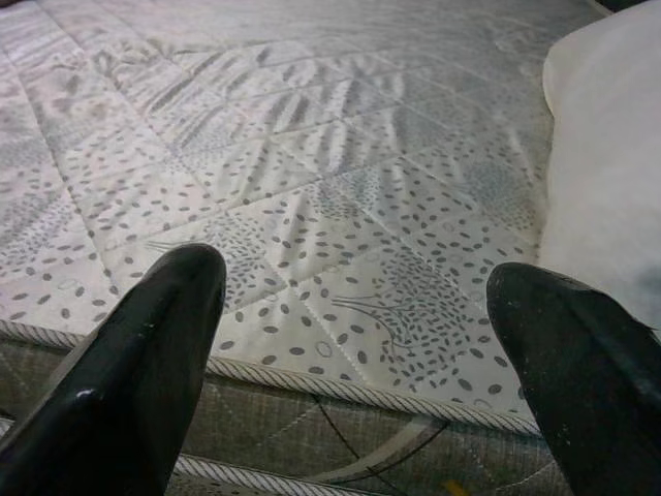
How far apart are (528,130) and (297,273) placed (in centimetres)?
36.3

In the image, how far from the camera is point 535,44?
0.78m

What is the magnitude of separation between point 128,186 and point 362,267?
21.6cm

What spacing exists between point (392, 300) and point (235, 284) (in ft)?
0.35

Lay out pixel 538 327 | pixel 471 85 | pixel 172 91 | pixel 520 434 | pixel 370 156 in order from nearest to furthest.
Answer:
1. pixel 538 327
2. pixel 520 434
3. pixel 370 156
4. pixel 172 91
5. pixel 471 85

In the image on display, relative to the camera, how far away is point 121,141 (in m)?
0.42

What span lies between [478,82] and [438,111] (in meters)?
0.14

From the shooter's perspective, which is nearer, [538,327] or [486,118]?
[538,327]

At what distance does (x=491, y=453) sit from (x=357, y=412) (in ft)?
0.25

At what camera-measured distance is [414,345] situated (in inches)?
10.05

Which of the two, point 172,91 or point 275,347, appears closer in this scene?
point 275,347

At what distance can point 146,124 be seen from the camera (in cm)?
44.4

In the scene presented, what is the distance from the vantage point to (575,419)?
0.226 feet

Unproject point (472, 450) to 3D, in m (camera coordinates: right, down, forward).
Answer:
(0.076, 0.110, 0.226)

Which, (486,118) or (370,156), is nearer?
(370,156)

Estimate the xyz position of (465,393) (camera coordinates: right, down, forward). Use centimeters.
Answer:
(7.5, 8.2, 23.5)

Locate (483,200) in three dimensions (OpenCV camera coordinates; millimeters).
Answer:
(137, -42, 377)

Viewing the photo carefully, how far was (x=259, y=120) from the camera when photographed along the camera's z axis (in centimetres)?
46.7

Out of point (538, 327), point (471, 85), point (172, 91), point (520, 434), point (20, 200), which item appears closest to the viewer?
point (538, 327)

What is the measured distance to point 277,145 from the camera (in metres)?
0.43

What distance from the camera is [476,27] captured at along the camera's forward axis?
33.24 inches

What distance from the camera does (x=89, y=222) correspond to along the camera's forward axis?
12.68 inches

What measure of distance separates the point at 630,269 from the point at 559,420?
16.3cm
